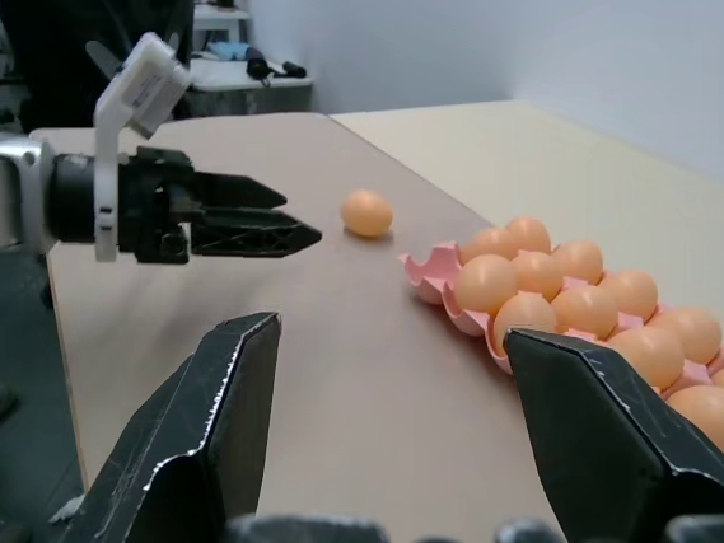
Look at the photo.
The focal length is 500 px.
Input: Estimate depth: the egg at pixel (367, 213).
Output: It's about 17.1 inches away.
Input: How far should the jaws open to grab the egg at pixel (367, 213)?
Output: It measures about 1.8 inches.
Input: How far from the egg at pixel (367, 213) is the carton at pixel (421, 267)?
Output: My estimate is 3.2 inches.
